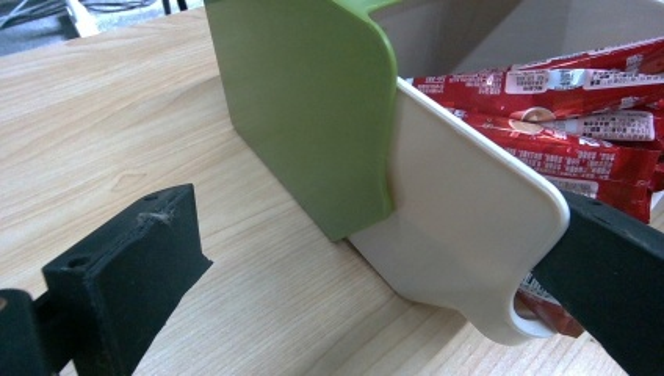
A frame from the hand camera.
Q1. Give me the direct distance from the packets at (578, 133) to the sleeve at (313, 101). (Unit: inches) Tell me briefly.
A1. Roughly 3.8 inches in a straight line.

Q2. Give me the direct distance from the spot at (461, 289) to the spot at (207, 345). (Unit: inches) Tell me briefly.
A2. Roughly 4.7 inches in a straight line.

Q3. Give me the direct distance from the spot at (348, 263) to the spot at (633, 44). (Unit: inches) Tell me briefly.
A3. Roughly 6.0 inches in a straight line.

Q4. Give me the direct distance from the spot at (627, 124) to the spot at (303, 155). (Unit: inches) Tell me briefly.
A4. Roughly 5.0 inches in a straight line.

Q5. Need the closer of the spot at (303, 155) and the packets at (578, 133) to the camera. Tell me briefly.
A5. The packets at (578, 133) is nearer the lens.

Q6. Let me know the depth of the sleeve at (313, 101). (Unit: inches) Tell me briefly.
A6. I'd say 5.3 inches.

